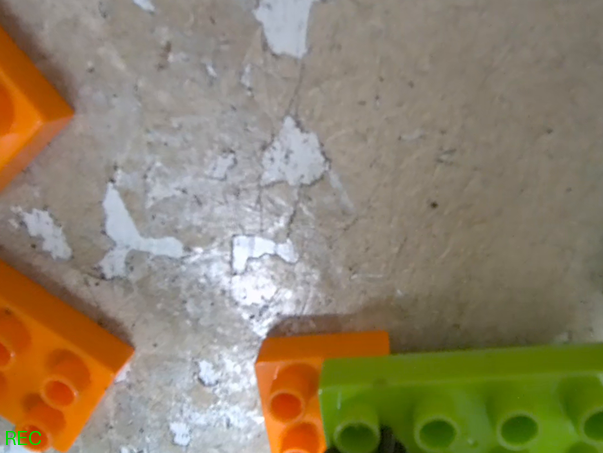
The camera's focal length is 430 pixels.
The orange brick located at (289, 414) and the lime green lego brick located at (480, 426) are 0.042 m apart.
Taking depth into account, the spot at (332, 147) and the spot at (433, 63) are 0.026 m apart.
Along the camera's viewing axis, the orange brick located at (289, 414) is 0.102 m out.
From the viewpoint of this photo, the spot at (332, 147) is 0.093 m away.
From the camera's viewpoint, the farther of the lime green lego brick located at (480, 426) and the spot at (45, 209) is the spot at (45, 209).
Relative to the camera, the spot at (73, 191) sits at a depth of 0.109 m.
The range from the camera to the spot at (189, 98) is 0.096 m.
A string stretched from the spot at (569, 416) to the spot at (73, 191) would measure 0.119 m.
